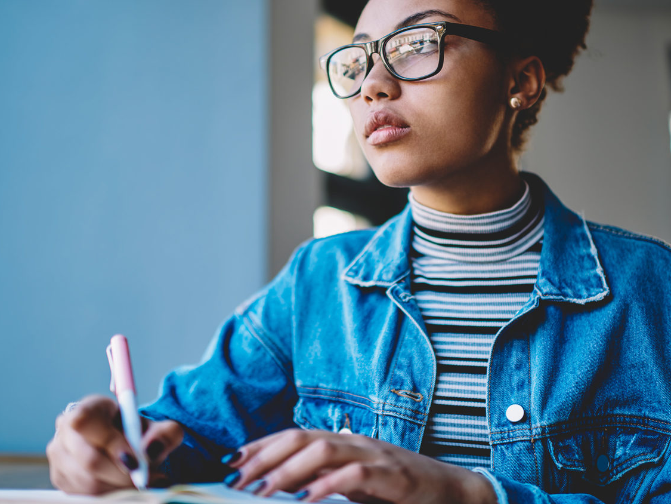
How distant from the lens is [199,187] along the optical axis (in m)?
1.62

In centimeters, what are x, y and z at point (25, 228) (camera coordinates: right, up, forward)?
(-76, 6, 153)

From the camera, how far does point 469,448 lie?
2.61 ft

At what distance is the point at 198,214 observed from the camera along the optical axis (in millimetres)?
1611

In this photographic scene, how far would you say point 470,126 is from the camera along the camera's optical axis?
83 centimetres

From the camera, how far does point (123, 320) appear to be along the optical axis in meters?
1.53

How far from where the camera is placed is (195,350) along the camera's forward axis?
1566 millimetres

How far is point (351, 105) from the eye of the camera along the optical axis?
2.95 feet

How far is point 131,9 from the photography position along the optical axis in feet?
5.46

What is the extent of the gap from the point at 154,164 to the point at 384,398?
104cm

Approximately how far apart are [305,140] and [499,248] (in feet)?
3.26

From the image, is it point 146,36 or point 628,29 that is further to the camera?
point 628,29

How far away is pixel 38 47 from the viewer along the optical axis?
1605mm

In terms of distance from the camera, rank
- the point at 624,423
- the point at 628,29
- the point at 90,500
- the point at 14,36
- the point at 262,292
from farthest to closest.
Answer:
the point at 628,29
the point at 14,36
the point at 262,292
the point at 624,423
the point at 90,500

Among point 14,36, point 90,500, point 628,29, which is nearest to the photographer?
point 90,500

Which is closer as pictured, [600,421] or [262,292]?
[600,421]

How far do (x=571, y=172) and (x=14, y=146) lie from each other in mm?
2541

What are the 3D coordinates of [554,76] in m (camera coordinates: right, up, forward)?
(0.35, 0.28, 1.00)

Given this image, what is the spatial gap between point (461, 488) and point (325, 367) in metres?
0.37

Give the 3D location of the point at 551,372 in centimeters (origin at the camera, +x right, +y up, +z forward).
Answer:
(28, -15, 80)

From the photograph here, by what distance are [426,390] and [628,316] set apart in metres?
0.29

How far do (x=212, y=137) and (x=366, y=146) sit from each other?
0.89 m

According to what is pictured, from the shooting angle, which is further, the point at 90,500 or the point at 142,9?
the point at 142,9
